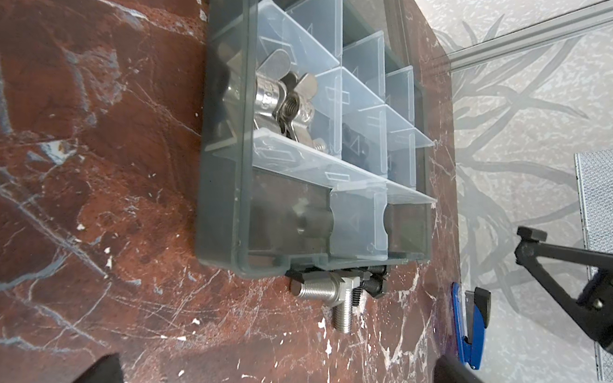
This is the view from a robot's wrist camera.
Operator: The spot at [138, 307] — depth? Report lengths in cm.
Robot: 15 centimetres.
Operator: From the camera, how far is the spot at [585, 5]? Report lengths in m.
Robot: 0.66 metres.
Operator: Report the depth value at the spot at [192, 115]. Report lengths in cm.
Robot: 19 centimetres.
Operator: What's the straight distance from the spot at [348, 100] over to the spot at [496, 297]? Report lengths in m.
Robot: 0.64 metres.
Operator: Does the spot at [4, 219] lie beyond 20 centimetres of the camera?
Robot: No.
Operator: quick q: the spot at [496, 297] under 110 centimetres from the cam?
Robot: Yes.
